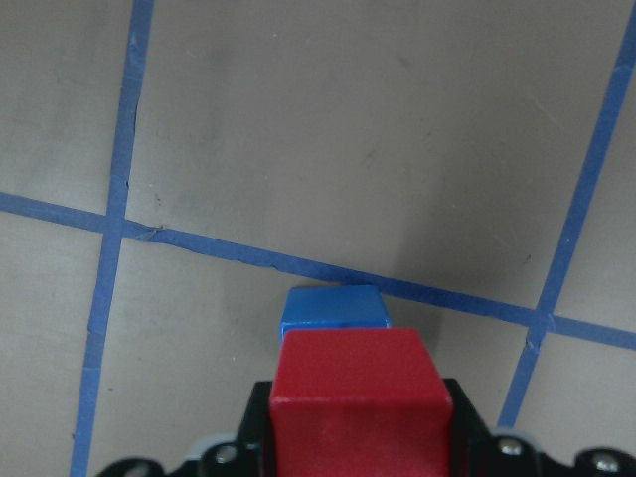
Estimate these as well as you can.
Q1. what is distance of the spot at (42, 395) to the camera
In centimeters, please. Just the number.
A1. 26.4

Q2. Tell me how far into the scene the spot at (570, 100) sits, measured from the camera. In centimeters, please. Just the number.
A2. 23.2

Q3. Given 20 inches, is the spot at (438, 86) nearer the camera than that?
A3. yes

